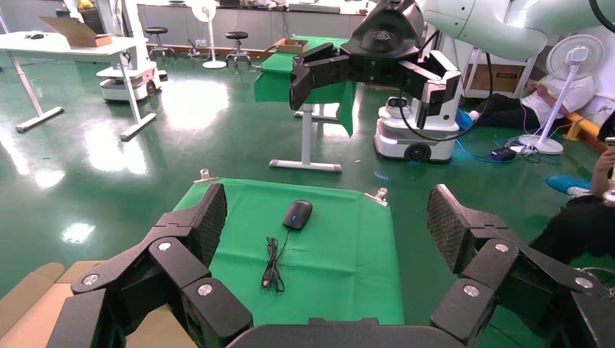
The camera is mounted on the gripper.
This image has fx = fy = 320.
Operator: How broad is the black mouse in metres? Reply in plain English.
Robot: Something like 0.060 meters.
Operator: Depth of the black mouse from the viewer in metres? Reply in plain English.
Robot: Its depth is about 0.805 meters.
